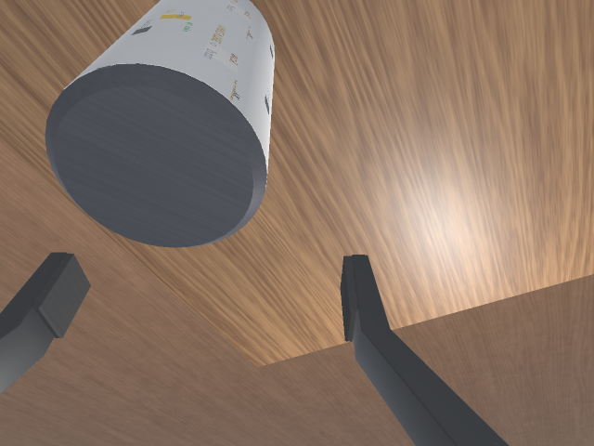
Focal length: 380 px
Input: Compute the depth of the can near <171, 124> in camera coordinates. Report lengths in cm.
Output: Approx. 10.5 centimetres.
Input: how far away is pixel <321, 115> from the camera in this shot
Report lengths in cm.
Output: Approx. 23.5 centimetres.
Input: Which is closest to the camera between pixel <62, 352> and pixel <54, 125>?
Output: Pixel <54, 125>.
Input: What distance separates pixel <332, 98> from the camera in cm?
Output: Approx. 22.7 centimetres.
